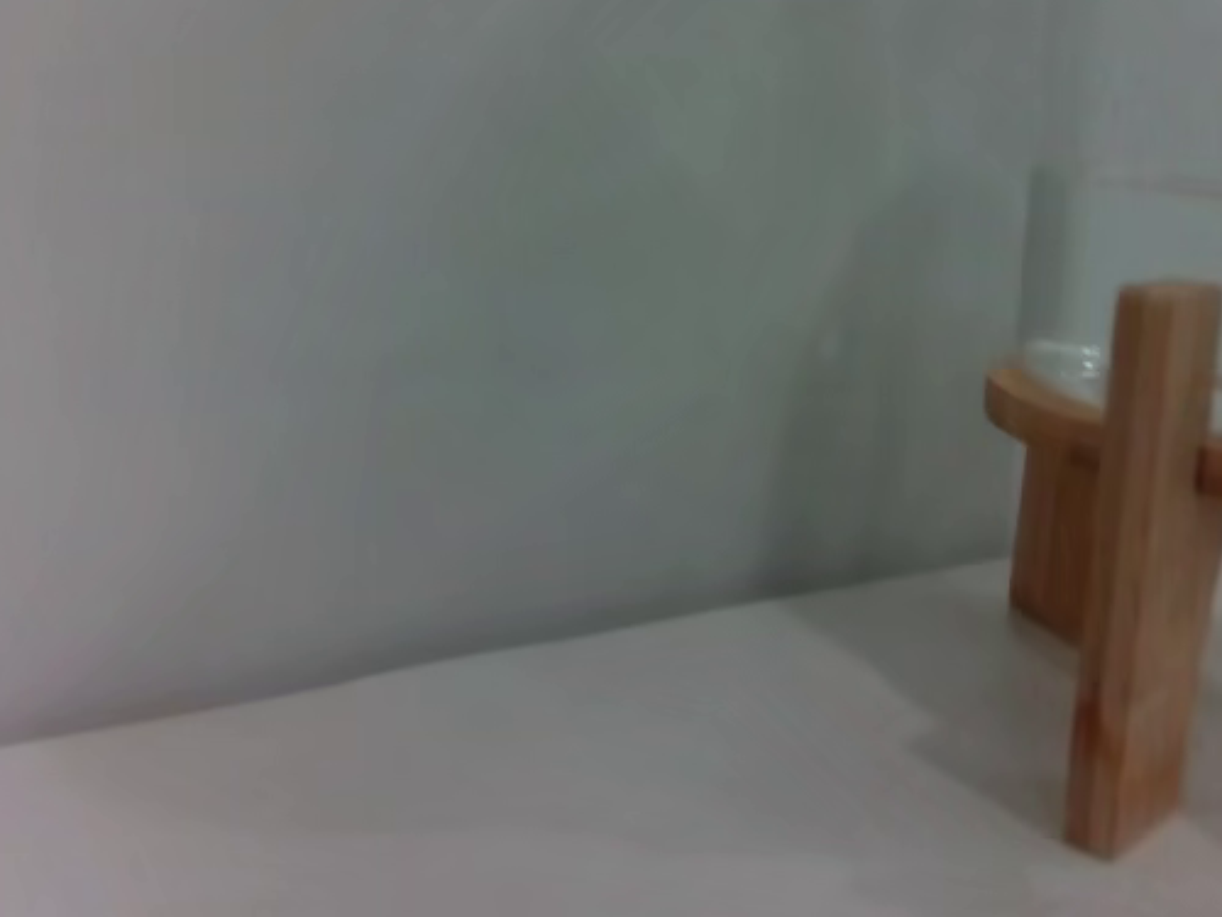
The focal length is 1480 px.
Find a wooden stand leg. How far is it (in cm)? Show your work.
Location: (1162, 531)
Opposite edges: (1131, 845), (1185, 285)
Size in pixels = sqrt((1185 - 1131)^2 + (845 - 285)^2) = 563 px
Physical size ≈ 14.2 cm
Depth = focal length * physical size / size in pixels = 1480 * 14.2 / 563 = 37.3 cm
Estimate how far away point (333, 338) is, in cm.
43.0
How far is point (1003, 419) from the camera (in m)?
0.421
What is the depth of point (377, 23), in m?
0.417
